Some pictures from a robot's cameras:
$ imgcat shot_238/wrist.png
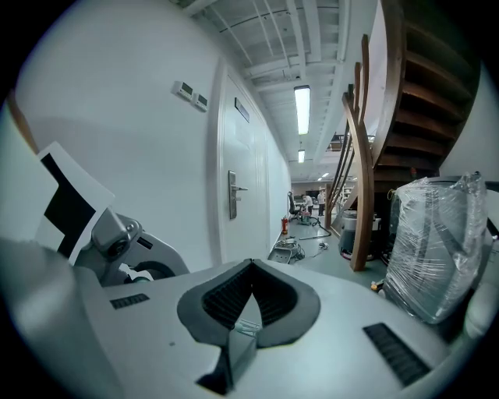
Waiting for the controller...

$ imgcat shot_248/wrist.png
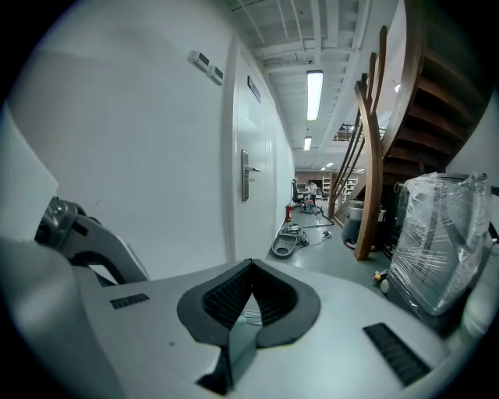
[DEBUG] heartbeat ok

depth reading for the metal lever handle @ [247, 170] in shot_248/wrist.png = 0.8m
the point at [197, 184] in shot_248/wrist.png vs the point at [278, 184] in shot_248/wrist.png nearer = The point at [197, 184] in shot_248/wrist.png
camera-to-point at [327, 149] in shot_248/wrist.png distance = 4.3m
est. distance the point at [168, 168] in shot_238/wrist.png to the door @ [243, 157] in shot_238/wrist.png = 0.8m
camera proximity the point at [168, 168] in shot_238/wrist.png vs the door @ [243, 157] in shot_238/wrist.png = The point at [168, 168] in shot_238/wrist.png
